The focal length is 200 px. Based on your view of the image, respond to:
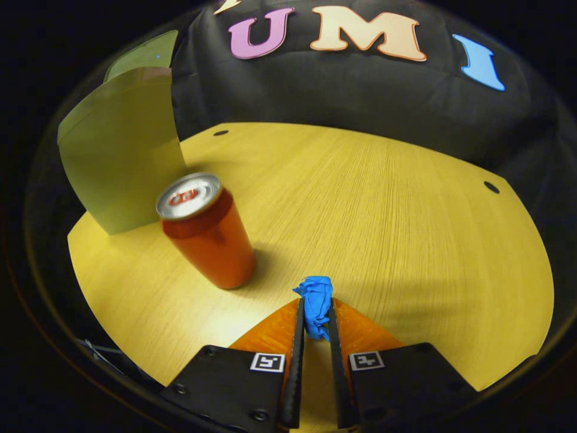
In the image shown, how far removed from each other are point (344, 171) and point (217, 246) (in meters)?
0.287

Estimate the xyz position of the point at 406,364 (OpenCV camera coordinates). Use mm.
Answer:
(45, 66, 46)

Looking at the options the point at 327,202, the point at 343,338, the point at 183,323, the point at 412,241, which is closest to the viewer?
the point at 343,338

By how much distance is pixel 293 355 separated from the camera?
0.070 meters

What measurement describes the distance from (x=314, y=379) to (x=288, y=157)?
0.417 meters

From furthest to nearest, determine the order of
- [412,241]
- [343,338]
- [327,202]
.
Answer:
[327,202] > [412,241] > [343,338]

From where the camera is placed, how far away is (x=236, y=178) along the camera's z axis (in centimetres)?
35.2

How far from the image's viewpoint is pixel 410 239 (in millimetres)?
212

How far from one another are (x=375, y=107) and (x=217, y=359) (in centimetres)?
68.4

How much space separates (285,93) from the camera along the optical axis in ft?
1.851

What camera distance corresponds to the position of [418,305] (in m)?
0.144

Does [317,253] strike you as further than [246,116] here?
No

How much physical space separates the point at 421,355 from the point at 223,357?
8.7 centimetres

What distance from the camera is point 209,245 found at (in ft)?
0.436

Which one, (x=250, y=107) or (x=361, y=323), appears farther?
(x=250, y=107)

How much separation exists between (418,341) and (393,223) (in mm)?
172

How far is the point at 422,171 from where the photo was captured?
35.7 centimetres

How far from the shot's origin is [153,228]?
267 mm

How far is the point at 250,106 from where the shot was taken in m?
0.649

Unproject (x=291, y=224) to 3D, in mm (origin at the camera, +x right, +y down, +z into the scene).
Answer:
(4, 10, 247)

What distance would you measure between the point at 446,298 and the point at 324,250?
0.154 meters

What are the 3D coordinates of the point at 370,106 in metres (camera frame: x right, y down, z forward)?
(0.236, -0.393, 0.485)

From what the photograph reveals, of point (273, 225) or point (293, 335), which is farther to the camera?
point (273, 225)
